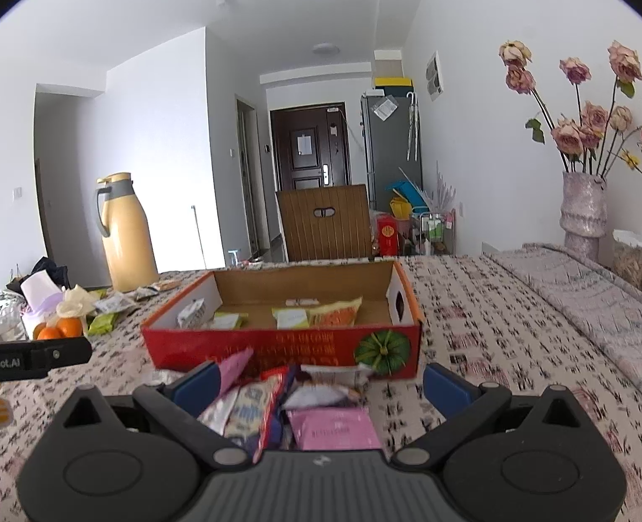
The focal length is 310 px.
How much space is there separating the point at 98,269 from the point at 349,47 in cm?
414.6

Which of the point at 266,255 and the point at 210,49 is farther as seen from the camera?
the point at 266,255

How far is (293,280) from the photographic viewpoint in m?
0.53

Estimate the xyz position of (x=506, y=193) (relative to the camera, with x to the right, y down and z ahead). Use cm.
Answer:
(82.5, -32.1, 119.5)

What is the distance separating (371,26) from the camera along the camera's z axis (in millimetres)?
2684

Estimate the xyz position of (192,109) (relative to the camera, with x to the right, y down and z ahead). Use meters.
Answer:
(-1.207, -1.464, 2.536)

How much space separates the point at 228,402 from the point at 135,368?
0.22 meters

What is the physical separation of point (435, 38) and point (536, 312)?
7.331 feet

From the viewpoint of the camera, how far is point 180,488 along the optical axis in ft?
0.13

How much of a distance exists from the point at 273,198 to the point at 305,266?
4.27 m

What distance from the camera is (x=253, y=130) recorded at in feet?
12.96

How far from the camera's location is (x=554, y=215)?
0.83m

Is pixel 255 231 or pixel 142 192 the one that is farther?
pixel 255 231

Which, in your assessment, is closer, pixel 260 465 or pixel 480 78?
pixel 260 465

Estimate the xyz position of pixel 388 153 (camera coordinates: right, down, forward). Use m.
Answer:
(0.671, -1.081, 2.953)

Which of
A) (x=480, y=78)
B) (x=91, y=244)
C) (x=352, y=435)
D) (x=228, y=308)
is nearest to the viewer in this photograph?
(x=352, y=435)

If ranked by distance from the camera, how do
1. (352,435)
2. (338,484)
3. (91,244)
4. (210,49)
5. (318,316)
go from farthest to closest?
(91,244) > (210,49) > (318,316) > (352,435) > (338,484)

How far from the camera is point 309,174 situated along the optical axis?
4.79m

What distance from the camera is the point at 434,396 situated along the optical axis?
0.364 feet

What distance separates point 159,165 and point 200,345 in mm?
2988

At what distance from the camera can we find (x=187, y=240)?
9.479ft

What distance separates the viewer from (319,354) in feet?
1.00

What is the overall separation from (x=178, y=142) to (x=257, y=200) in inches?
61.45
